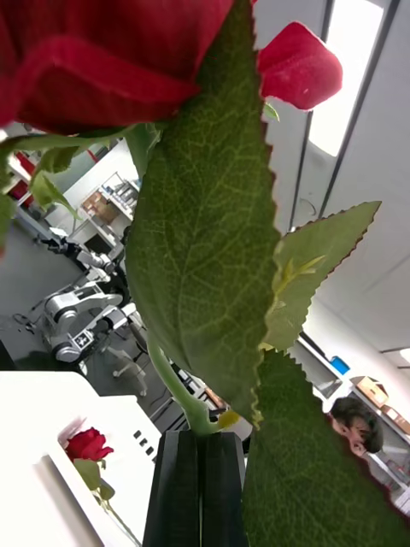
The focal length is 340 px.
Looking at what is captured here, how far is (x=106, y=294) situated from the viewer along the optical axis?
216.0 centimetres

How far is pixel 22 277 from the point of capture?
364.6 cm

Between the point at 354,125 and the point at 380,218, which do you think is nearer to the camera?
the point at 354,125

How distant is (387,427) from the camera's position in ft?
15.450

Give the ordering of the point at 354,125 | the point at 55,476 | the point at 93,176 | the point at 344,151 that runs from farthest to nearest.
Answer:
the point at 93,176
the point at 344,151
the point at 354,125
the point at 55,476

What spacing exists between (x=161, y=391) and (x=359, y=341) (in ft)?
11.113

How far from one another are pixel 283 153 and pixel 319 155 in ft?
1.692

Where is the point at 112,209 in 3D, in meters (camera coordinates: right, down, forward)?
(-1.760, -1.239, 6.491)

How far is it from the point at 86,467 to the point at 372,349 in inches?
218.86

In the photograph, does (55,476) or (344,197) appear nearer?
(55,476)

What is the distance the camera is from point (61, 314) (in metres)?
1.964

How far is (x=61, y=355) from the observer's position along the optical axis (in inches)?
85.04

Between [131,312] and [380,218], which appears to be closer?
[131,312]

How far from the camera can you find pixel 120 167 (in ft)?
21.940

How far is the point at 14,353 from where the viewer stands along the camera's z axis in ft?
6.392

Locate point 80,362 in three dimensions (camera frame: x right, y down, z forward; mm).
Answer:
(-920, 671, 2511)

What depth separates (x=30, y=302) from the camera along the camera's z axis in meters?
3.275

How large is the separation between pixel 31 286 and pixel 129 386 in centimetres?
152.1

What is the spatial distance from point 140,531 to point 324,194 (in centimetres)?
330.0

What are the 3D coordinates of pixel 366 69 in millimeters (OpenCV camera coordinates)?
(1009, -1260, 2043)

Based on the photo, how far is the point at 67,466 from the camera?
1.942 ft

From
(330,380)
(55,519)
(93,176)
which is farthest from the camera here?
(93,176)

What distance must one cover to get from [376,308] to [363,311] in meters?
0.402
